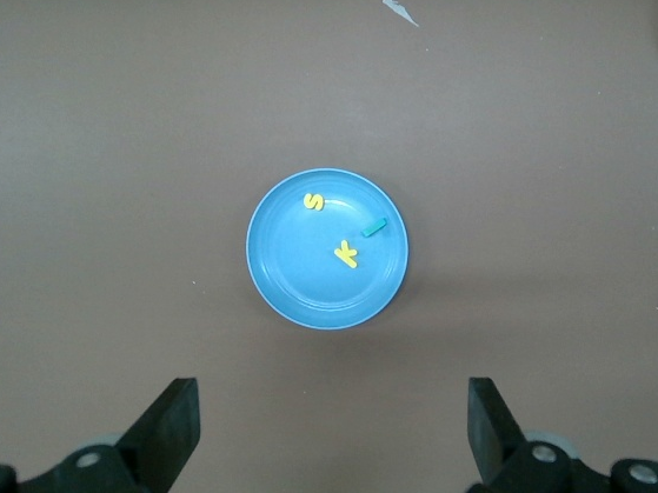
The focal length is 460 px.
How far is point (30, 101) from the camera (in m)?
0.59
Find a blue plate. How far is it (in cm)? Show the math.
Location: (321, 215)
Edges: (269, 191), (384, 306)
Apparent size = √((384 − 269)² + (306 − 191)²) = 163 px
Real size ≈ 19.8 cm
Distance = focal length × real size / apparent size = 460 × 19.8 / 163 = 55.9 cm
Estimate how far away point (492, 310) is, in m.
0.57
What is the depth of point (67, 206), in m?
0.59
